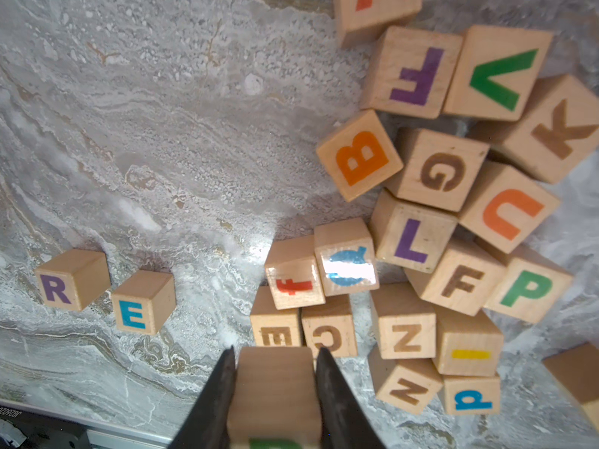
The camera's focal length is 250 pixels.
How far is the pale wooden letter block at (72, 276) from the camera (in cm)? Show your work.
Real size ≈ 4.2 cm
Opposite edges: (66, 251), (82, 309)
Size in pixels = √((82 − 66)² + (309 − 251)²) = 60 px
Depth = focal length × real size ÷ size in pixels = 250 × 4.2 ÷ 60 = 17.5 cm
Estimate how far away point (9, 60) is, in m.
0.156
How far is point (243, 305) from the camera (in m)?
0.191
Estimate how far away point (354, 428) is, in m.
0.061
